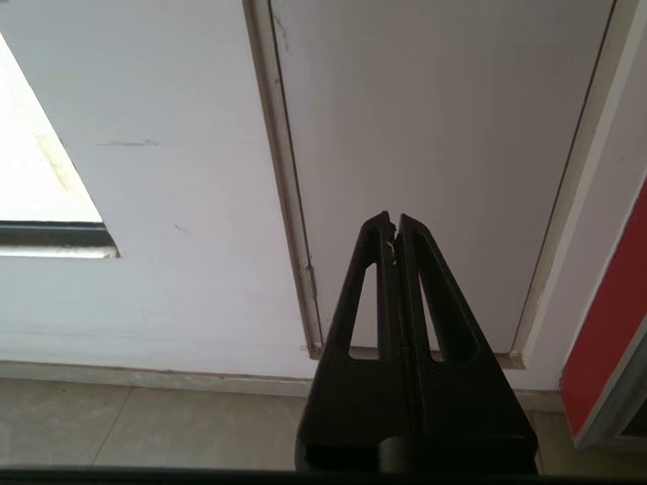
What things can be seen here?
gripper, wall, door-like panel, floor, bright opening, red surface
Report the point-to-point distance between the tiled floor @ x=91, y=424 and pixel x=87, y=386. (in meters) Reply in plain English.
Roughly 0.14 m.
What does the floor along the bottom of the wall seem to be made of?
It seems to be made of smooth tiles.
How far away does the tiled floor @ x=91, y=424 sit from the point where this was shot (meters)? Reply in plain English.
Estimated at 1.33 m.
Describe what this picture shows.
A dark gripper with its two fingers nearly together points toward a pale wall with a framed panel, with a bright opening on the left and a red surface on the right.
